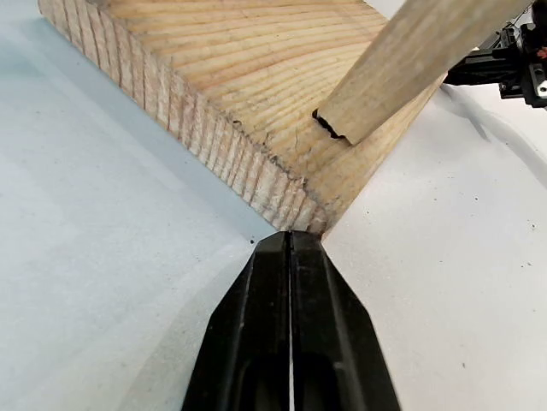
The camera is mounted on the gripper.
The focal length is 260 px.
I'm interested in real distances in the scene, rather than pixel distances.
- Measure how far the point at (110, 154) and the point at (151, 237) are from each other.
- Roughly 4.0 centimetres.
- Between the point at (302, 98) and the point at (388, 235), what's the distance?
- 7.4 centimetres or so.
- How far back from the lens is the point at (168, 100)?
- It's 9.8 centimetres away.
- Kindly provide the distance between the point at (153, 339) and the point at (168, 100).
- About 8.3 centimetres.
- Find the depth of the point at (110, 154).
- Roughly 10.1 centimetres from the viewpoint.
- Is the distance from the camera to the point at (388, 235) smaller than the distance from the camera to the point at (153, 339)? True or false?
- False
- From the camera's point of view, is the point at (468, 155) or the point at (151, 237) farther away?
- The point at (468, 155) is the more distant one.
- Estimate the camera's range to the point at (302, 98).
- Roughly 10.6 centimetres from the viewpoint.
